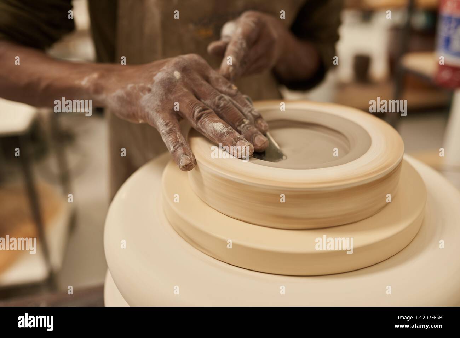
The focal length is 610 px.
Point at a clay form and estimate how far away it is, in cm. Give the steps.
Pixel: (296, 242)
Edges: (169, 221), (414, 235)
Size in the image = sqrt((414 - 169)^2 + (235 - 221)^2) = 245 px
Real size: about 24.4 cm
Distance = focal length * real size / size in the image = 610 * 24.4 / 245 = 60.8 cm
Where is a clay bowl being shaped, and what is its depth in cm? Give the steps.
Pixel: (309, 172)
Edges: (190, 183), (401, 154)
Size in the image = sqrt((401 - 190)^2 + (183 - 154)^2) = 213 px
Real size: about 22.0 cm
Distance = focal length * real size / size in the image = 610 * 22.0 / 213 = 63.0 cm
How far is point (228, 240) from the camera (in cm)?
59.7
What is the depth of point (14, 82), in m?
0.79
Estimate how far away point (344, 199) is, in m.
0.60
